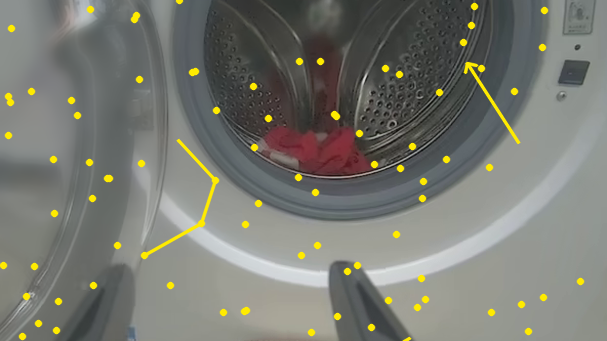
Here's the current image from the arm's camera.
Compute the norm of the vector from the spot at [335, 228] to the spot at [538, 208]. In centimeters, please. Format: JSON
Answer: {"answer_cm": 19.9}
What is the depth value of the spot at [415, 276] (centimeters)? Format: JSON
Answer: {"answer_cm": 56.5}
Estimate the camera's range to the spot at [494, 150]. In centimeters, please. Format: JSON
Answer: {"answer_cm": 52.5}
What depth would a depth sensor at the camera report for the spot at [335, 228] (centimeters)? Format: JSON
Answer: {"answer_cm": 55.9}
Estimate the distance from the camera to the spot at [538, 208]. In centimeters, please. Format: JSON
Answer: {"answer_cm": 53.0}
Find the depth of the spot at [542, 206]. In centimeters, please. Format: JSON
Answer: {"answer_cm": 52.8}
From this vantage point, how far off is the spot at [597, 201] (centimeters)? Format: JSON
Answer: {"answer_cm": 53.0}
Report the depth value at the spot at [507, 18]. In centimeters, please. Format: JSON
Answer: {"answer_cm": 49.0}
